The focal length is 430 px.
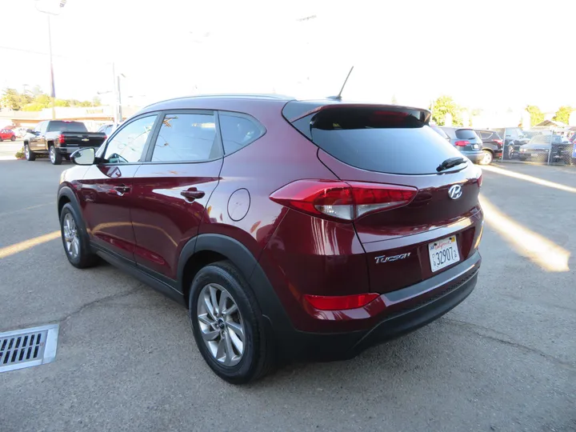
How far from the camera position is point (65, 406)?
2477 mm

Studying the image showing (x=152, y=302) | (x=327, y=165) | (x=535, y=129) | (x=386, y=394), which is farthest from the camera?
(x=535, y=129)

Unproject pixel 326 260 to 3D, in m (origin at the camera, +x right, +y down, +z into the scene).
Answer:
(0.19, 0.22, 2.11)

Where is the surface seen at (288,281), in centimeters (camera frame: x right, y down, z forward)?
(0, 34, 221)

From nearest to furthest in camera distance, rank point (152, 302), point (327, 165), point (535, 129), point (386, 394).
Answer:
point (327, 165) → point (386, 394) → point (152, 302) → point (535, 129)

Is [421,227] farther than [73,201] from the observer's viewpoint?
No

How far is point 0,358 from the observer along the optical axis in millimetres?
3006

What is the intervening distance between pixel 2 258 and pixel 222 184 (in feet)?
13.2

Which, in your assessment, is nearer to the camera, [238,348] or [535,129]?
[238,348]

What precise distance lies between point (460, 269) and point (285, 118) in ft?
4.80

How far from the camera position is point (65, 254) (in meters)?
5.32

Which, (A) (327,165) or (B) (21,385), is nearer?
(A) (327,165)

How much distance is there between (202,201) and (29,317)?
82.7 inches

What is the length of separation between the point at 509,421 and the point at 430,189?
1354 millimetres

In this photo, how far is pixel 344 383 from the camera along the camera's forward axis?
2717mm

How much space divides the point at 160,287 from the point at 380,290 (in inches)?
71.3

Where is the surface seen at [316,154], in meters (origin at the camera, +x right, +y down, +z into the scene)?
(0.15, -0.33, 2.26)

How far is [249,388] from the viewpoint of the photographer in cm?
265

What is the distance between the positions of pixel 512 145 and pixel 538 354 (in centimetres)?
2067

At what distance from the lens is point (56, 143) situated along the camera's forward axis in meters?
17.6

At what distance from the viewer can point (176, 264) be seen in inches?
118

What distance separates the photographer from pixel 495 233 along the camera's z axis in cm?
648

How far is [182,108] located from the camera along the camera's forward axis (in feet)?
10.5
